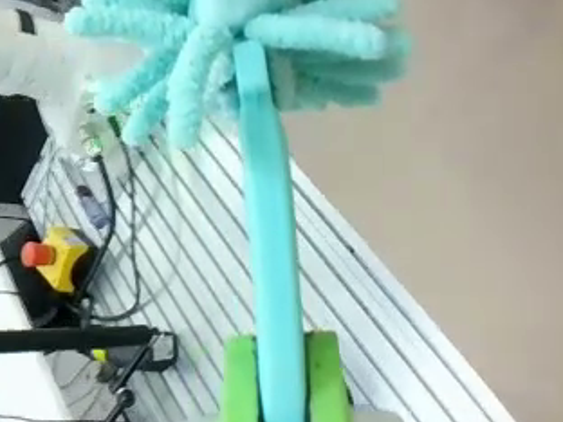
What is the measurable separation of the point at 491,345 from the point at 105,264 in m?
0.658

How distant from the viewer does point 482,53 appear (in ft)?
1.418

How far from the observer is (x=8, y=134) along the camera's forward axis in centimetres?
211.5

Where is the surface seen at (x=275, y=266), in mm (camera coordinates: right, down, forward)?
(-1, 10, 122)

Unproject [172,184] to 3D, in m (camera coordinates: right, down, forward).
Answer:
(-0.145, -0.035, 0.859)

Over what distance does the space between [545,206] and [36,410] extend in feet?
2.463

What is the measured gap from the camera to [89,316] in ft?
3.092

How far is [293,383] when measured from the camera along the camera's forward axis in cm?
12.0

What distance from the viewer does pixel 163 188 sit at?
34.18 inches

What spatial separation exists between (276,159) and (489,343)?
339 millimetres

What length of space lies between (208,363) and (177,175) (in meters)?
0.250

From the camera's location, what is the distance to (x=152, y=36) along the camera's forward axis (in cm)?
14.0

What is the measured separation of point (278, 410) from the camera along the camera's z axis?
0.120 m

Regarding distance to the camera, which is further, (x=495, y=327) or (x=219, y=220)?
(x=219, y=220)

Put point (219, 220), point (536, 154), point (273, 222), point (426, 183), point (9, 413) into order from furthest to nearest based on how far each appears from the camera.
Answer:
point (9, 413)
point (219, 220)
point (426, 183)
point (536, 154)
point (273, 222)

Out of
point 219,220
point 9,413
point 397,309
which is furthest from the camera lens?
point 9,413

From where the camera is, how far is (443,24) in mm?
455

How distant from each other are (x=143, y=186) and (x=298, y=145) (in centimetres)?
40.9

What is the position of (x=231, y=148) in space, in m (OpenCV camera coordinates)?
(-0.060, -0.076, 0.792)

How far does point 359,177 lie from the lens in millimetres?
498

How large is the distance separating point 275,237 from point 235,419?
35 millimetres

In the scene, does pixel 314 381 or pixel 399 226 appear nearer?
pixel 314 381

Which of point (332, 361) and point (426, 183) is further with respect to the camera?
point (426, 183)
